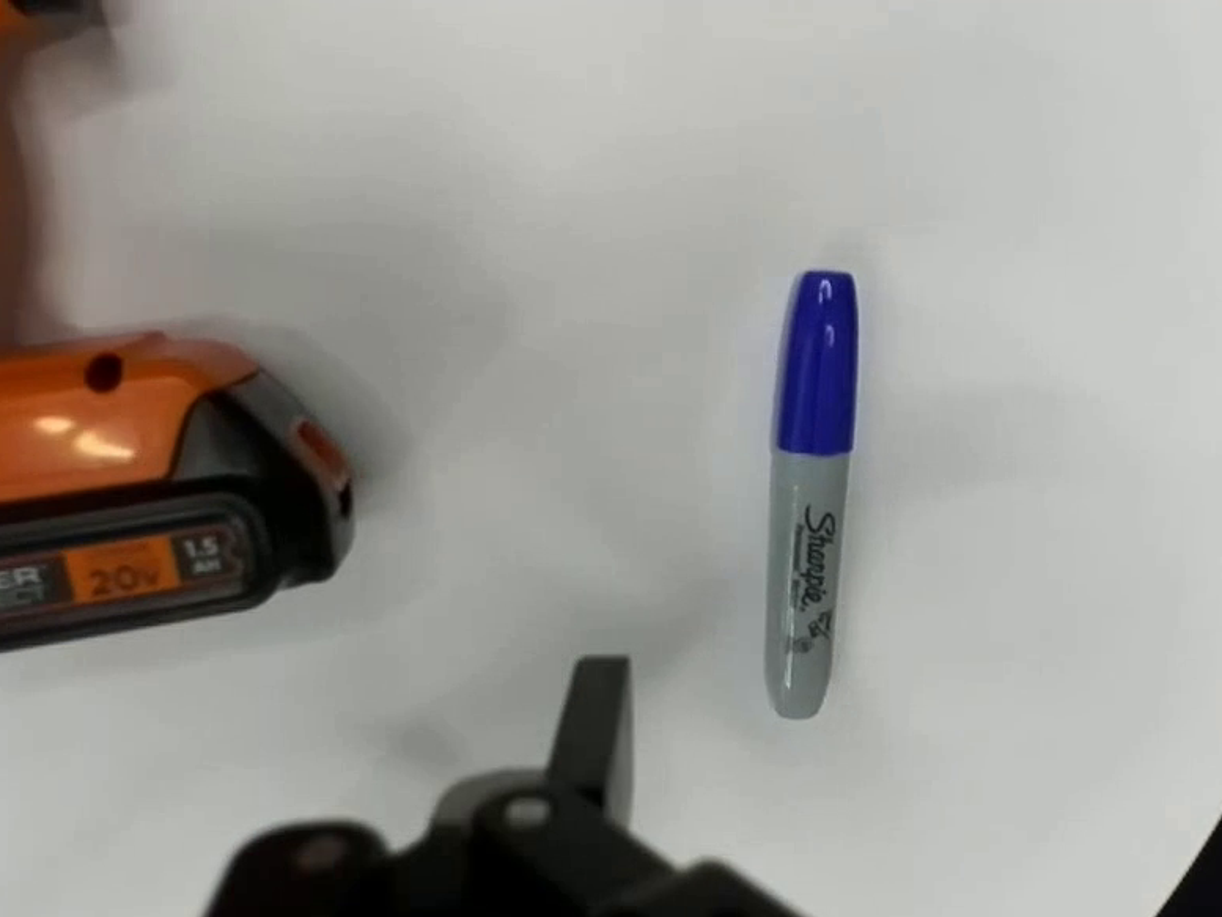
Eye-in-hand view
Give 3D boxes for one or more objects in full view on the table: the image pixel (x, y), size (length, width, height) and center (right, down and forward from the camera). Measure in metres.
- blue sharpie marker: [818, 376], [0.129, 0.020, 0.017], [0.055, 0.014, 0.330] m

